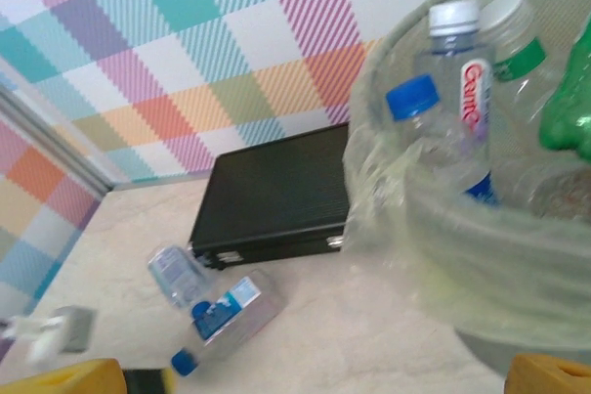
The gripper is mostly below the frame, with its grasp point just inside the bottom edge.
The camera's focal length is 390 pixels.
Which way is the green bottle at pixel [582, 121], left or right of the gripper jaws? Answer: The answer is right.
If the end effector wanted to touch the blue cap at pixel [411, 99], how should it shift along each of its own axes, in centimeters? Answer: The fingertips will meet the blue cap at pixel [411, 99] after a gripper-frame move of 6.1 cm right, 4.3 cm up and 17.7 cm forward.
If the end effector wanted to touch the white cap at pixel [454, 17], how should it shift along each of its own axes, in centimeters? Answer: The TCP reaches the white cap at pixel [454, 17] after a tool-frame translation of 9.3 cm right, 8.9 cm up and 21.7 cm forward.
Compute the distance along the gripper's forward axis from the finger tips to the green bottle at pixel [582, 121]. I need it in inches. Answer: Estimated 7.5 in.
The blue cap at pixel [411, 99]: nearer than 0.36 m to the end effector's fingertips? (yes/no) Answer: Yes.
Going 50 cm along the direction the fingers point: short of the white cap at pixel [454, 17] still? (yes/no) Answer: No.
